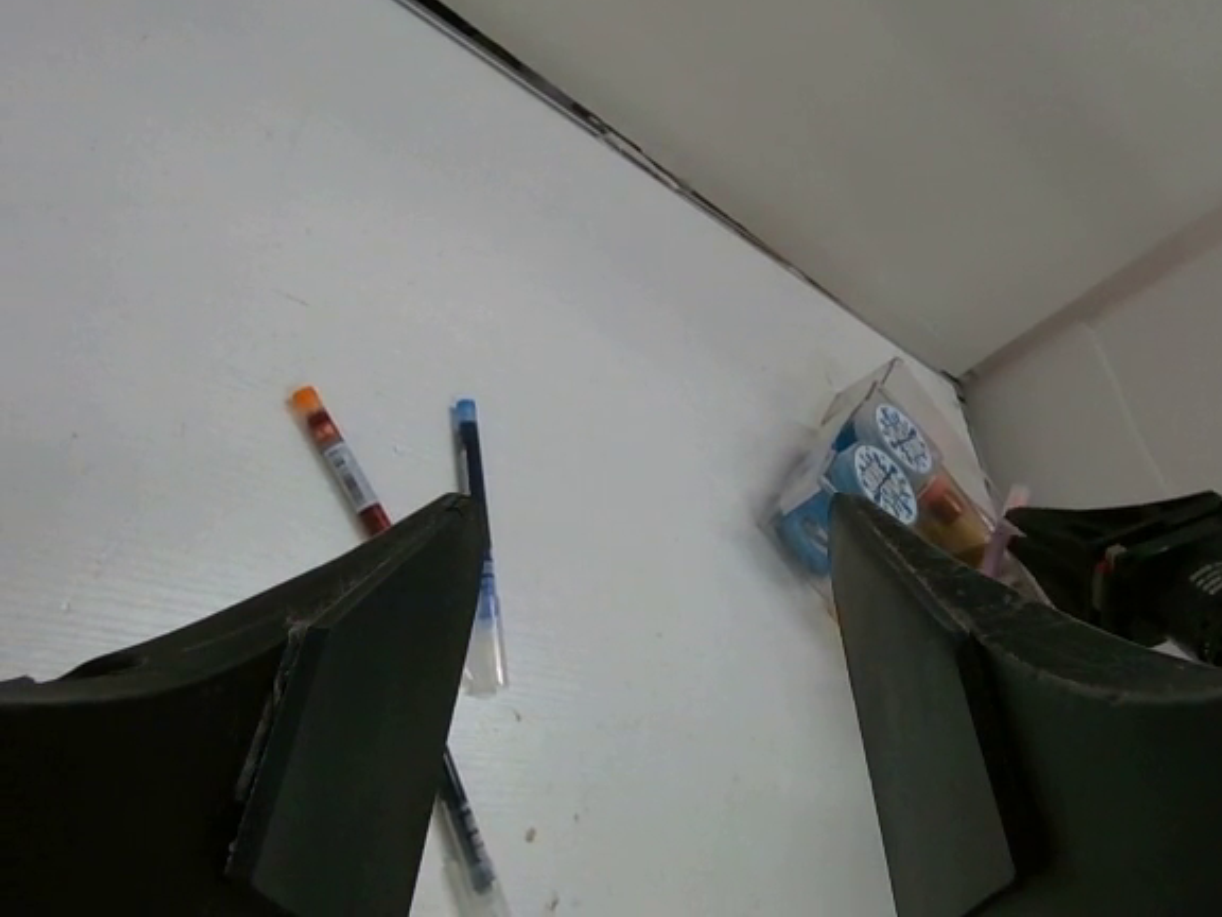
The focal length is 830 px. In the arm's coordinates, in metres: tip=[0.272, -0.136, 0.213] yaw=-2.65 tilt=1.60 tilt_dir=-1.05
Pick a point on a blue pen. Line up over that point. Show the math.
Blue pen: at (489, 673)
Spot straight below the gripper: (233, 787)
Offset right in the image ~ 0.084 m
Offset up in the image ~ 0.064 m
Image right, in the arm's axes = (cos(yaw), sin(yaw)) = (cos(-2.65), sin(-2.65)) = (-0.882, -0.472)
Image up, in the arm's axes = (-sin(yaw), cos(yaw)) = (0.472, -0.882)
Move = offset right * image right + offset up * image up = 0.084 * (-0.882, -0.472) + 0.064 * (0.472, -0.882) = (-0.044, -0.096) m
New position = tip + move = (0.272, -0.136) + (-0.044, -0.096) = (0.228, -0.232) m
Distance to move = sqrt((-0.044)**2 + (-0.096)**2) = 0.106 m
Lined up to begin with (within 0.02 m)? 0.106 >= 0.02, so no
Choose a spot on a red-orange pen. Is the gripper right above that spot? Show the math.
Red-orange pen: at (355, 487)
Spot straight below the gripper: (233, 787)
Offset right in the image ~ 0.005 m
Offset up in the image ~ 0.118 m
Image right, in the arm's axes = (cos(yaw), sin(yaw)) = (cos(-2.65), sin(-2.65)) = (-0.882, -0.472)
Image up, in the arm's axes = (-sin(yaw), cos(yaw)) = (0.472, -0.882)
Move = offset right * image right + offset up * image up = 0.005 * (-0.882, -0.472) + 0.118 * (0.472, -0.882) = (0.051, -0.106) m
New position = tip + move = (0.272, -0.136) + (0.051, -0.106) = (0.323, -0.242) m
Distance to move = sqrt(0.051**2 + (-0.106)**2) = 0.118 m
Lined up (within 0.02 m)? 0.118 >= 0.02, so no
